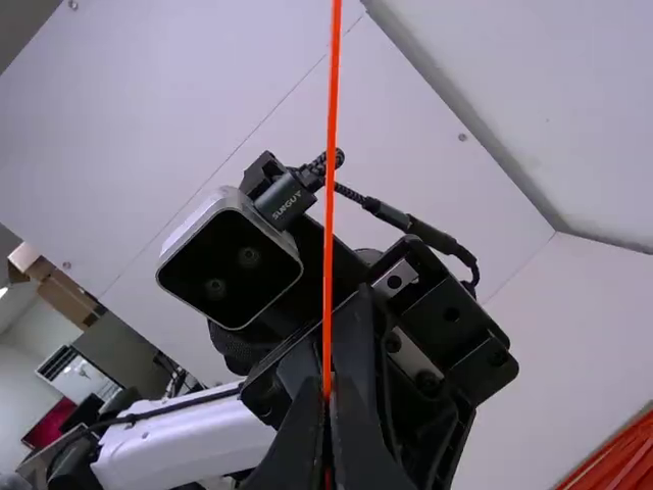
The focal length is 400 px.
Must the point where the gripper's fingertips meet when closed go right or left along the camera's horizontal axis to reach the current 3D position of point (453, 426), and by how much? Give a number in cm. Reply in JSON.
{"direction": "right", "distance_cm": 4.3}

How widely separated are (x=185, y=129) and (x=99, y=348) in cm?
119.0

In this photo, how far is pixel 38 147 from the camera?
2.411ft

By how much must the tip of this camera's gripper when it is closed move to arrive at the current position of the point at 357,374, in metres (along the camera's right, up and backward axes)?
(0.009, -0.004, -0.030)

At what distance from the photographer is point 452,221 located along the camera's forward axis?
0.841 meters

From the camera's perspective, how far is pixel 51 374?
4835mm

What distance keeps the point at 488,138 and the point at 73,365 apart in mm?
5565

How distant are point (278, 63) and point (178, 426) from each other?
656 mm

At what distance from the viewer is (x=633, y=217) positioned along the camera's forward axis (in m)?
0.649

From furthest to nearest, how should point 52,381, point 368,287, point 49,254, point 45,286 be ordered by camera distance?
point 52,381 → point 45,286 → point 49,254 → point 368,287

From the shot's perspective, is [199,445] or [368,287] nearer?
[368,287]

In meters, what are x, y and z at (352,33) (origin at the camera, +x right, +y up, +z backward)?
(0.046, 0.405, -0.744)

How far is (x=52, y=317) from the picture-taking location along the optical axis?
15.499ft

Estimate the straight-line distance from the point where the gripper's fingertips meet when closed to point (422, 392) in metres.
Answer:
0.063

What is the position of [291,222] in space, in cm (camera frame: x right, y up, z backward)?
(-1.4, 1.1, -15.6)

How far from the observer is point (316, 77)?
2.476ft

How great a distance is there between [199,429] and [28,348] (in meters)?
5.847

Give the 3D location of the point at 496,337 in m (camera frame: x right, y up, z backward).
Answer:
(0.067, -0.035, -0.159)

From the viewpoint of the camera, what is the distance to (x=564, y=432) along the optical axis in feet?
1.788

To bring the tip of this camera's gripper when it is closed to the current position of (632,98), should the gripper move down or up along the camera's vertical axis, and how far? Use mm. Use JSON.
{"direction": "up", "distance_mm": 216}

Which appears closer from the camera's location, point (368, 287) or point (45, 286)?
point (368, 287)

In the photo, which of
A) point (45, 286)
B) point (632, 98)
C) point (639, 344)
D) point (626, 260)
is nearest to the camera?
point (632, 98)

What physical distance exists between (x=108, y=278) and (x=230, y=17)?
1.803 ft

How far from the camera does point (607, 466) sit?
1.543 feet

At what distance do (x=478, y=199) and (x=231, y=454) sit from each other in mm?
719

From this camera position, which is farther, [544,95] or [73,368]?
[73,368]

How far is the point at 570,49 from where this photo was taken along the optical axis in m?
0.492
